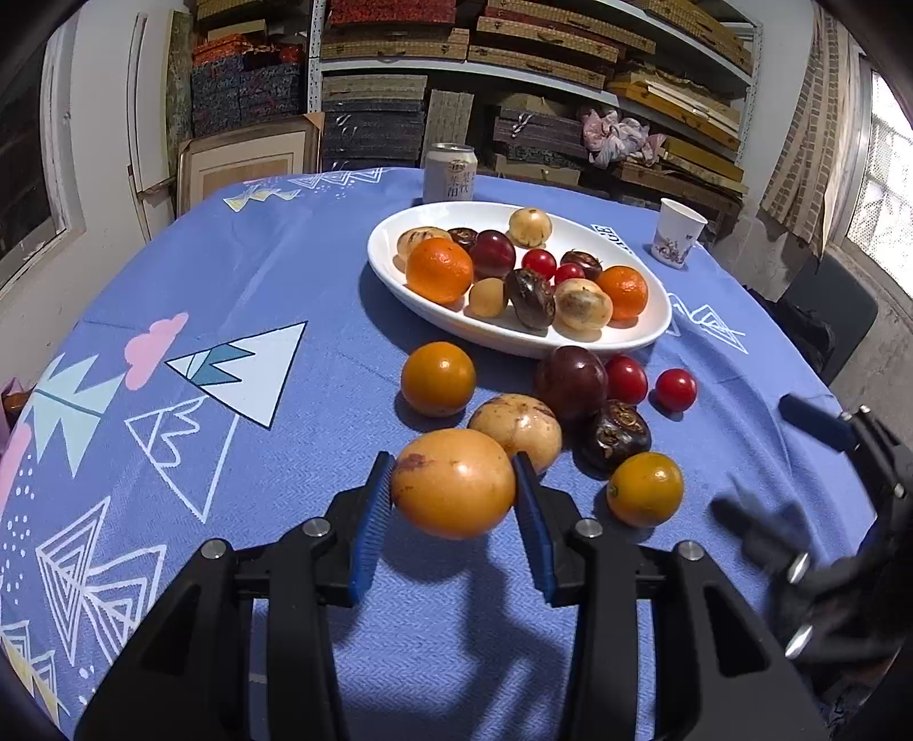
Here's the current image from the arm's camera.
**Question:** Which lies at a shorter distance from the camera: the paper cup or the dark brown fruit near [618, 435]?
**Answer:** the dark brown fruit

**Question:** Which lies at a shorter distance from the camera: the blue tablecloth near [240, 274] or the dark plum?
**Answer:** the dark plum

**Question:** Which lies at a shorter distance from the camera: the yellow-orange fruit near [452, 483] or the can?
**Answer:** the yellow-orange fruit

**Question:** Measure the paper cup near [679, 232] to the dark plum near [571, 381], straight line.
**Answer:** approximately 38.1 centimeters

